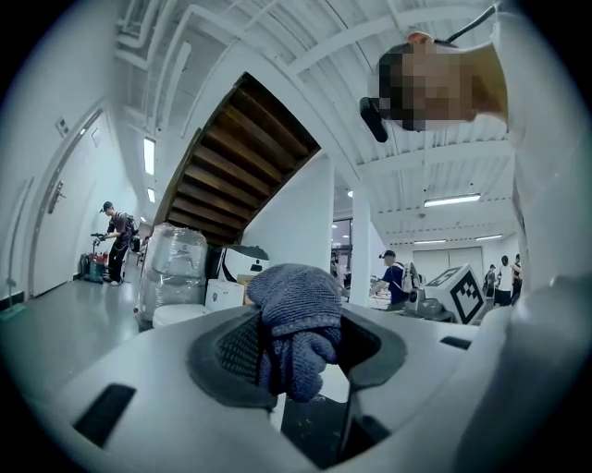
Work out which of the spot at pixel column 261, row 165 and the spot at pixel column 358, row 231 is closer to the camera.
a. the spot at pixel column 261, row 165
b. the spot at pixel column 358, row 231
a.
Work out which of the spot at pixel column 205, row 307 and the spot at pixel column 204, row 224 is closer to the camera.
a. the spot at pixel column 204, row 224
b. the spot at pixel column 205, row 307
b.
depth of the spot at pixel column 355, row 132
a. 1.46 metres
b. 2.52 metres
a.
